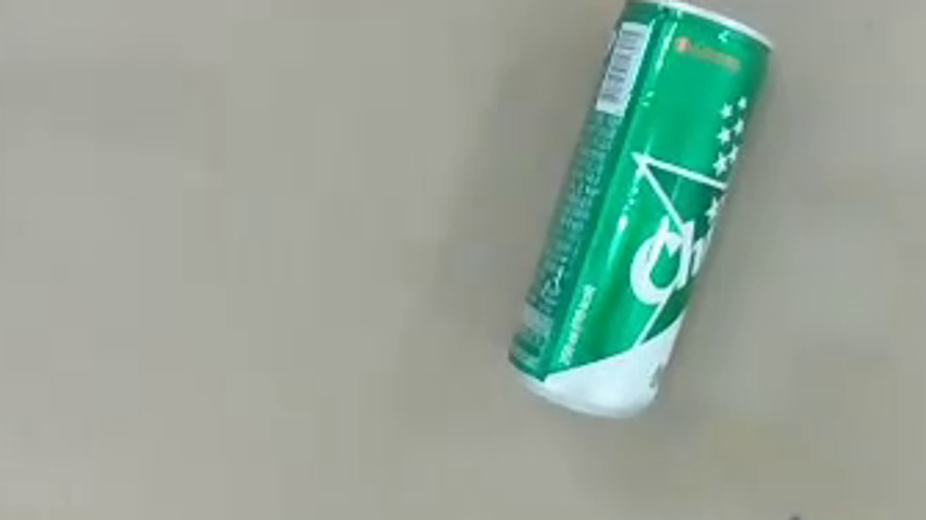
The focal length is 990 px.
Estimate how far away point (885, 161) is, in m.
0.334
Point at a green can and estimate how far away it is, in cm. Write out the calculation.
Position in the image: (642, 206)
Opposite edges: (575, 411), (704, 11)
Span in the image = √((704 − 575)² + (411 − 11)²) = 420 px
True span ≈ 13.3 cm
Distance from the camera = focal length × true span / span in the image = 990 × 13.3 / 420 = 31.4 cm
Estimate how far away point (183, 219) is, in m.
0.377
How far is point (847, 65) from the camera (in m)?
0.332
